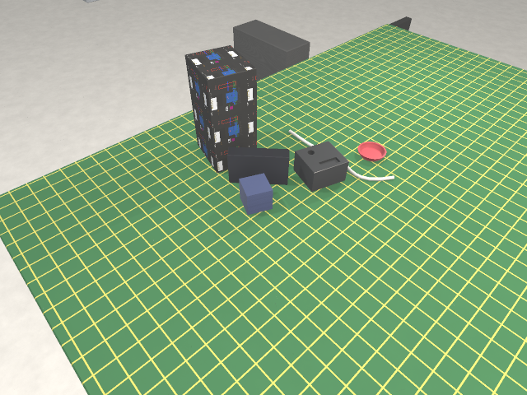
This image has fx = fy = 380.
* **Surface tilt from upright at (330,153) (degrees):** 89
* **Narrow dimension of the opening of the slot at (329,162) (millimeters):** 14
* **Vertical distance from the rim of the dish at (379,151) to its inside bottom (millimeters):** 9
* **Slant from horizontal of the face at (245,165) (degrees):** 90
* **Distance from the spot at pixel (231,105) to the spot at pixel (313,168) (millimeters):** 166
